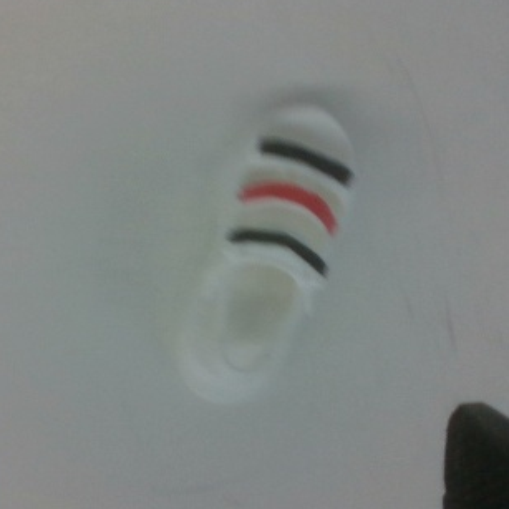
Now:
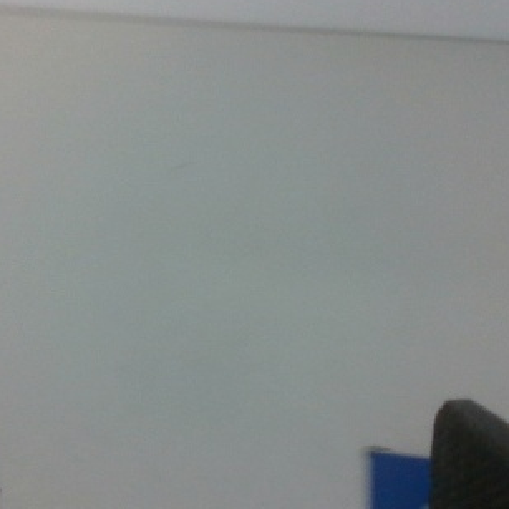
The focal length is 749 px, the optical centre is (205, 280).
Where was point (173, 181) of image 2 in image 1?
out of view
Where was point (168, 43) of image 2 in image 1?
out of view
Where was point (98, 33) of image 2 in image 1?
out of view
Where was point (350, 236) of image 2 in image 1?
out of view
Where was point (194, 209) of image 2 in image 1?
out of view
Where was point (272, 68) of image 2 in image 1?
out of view
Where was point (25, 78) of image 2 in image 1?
out of view
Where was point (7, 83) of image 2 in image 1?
out of view
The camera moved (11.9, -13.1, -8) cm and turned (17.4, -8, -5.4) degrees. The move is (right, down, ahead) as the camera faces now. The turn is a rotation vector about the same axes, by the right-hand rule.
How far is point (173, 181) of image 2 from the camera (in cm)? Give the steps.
Match in image 1: out of view, so can't triangulate
Depth by eye ≈ 49.5 cm
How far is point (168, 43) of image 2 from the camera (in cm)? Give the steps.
Match in image 1: out of view, so can't triangulate
Depth by eye ≈ 53.6 cm
